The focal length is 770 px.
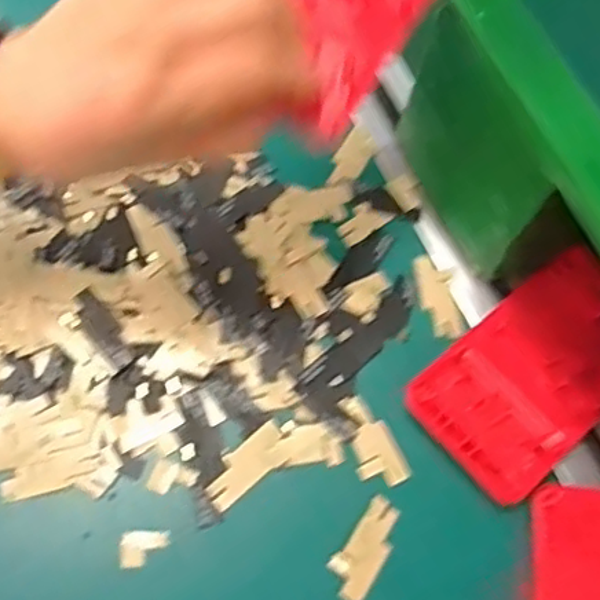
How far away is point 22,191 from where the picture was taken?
35.9 centimetres

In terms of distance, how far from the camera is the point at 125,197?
363 millimetres

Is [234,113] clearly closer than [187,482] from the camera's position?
Yes

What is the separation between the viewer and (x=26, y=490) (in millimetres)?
310

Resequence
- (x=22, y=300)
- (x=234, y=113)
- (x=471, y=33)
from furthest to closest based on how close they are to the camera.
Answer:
1. (x=22, y=300)
2. (x=471, y=33)
3. (x=234, y=113)

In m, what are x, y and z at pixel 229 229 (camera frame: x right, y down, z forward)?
(-0.034, -0.033, 0.360)

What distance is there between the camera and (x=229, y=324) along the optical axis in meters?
0.342

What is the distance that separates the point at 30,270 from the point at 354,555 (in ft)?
0.612

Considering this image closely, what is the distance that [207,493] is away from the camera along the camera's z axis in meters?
0.316

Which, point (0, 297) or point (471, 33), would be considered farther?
point (0, 297)

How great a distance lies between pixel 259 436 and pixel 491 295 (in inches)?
5.07

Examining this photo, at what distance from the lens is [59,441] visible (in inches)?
12.49

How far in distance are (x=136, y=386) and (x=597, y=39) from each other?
0.243m

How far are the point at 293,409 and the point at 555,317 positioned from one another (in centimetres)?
12.4

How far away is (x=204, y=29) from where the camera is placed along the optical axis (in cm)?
23.6

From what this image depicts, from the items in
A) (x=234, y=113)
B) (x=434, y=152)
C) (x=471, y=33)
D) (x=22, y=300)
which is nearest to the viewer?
(x=234, y=113)

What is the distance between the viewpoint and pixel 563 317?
1.160ft

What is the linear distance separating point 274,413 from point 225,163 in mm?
127

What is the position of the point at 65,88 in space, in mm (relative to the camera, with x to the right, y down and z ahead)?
(-77, -69, 244)

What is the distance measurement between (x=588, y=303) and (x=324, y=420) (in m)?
0.133

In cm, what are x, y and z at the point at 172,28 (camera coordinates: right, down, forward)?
(-4.0, -8.5, 23.5)

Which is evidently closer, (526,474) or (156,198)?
(526,474)

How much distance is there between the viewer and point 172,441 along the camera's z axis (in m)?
0.323
